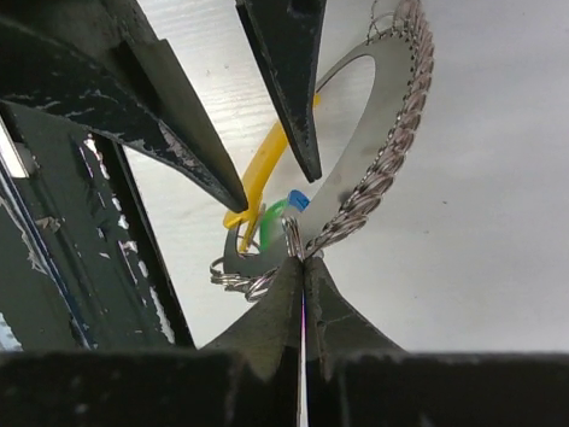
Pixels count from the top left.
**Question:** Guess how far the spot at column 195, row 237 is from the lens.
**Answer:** approx. 286 millimetres

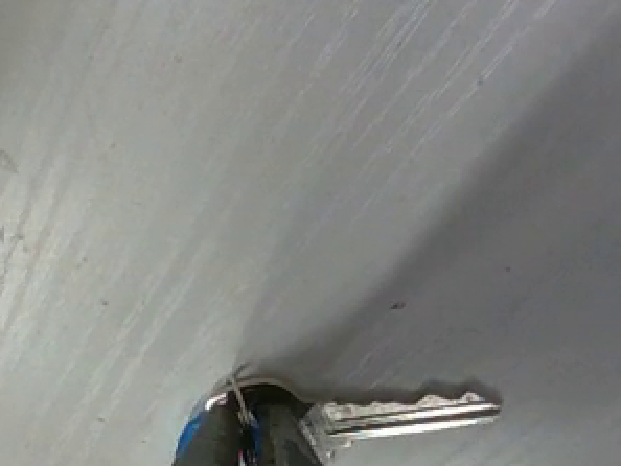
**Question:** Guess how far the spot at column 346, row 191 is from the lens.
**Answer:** approx. 123 millimetres

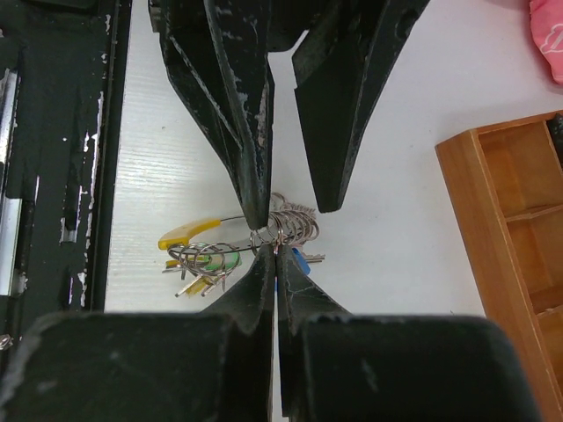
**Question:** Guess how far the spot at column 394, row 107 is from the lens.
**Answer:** approx. 340 millimetres

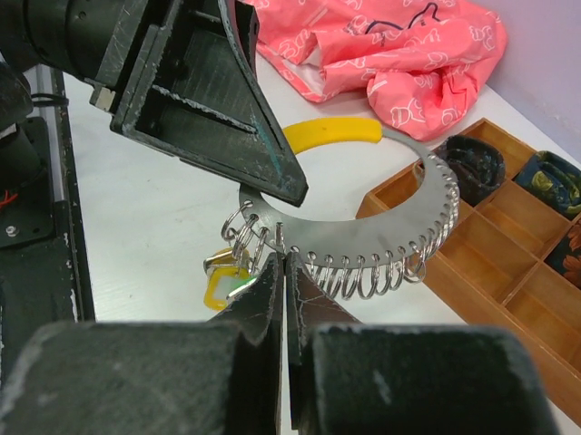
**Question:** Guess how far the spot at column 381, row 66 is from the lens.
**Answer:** approx. 515 millimetres

